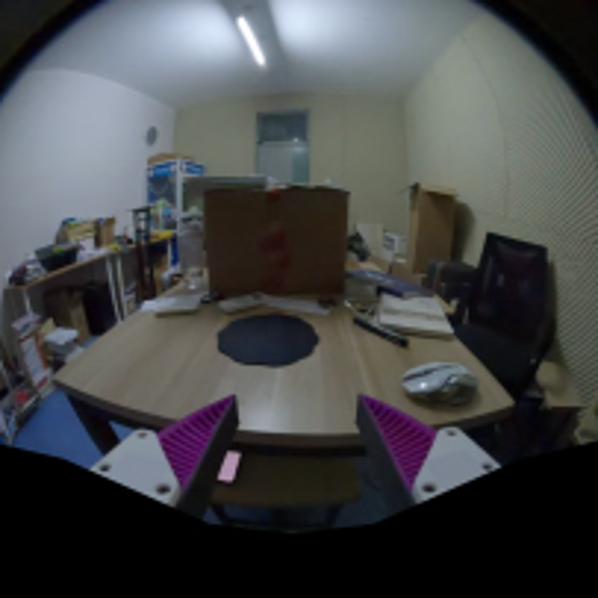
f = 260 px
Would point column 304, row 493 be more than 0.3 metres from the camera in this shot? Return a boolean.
true
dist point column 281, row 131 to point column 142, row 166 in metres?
about 2.21 metres
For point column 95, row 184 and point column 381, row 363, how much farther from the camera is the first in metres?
about 1.60 metres
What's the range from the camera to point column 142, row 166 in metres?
about 2.88 metres
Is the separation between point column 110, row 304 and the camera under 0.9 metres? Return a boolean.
false
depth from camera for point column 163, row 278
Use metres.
about 2.48 metres
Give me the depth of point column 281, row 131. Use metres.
about 3.46 metres
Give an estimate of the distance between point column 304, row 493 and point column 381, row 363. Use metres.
about 0.34 metres
